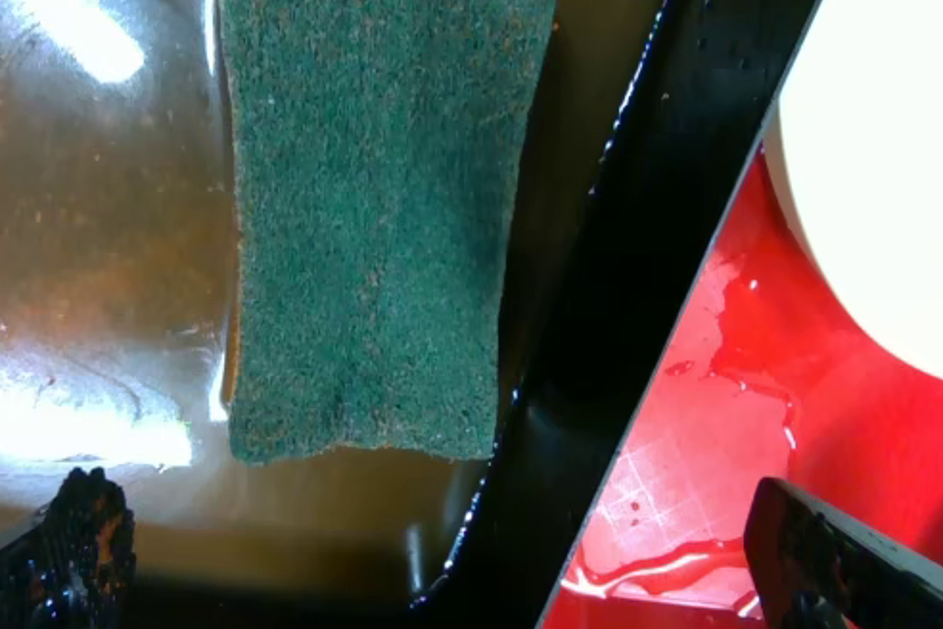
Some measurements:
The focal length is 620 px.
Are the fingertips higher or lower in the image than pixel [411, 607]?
Higher.
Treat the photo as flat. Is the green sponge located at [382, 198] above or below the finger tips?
Above.
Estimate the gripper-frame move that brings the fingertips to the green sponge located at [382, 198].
Left by 11 mm, then up by 32 mm, then forward by 58 mm.
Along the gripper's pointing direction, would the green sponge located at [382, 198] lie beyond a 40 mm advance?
Yes.
